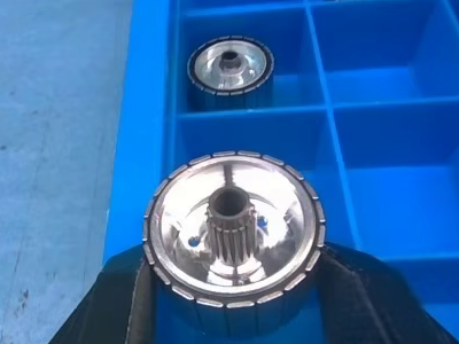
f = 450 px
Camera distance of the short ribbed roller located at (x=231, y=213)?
0.098 m
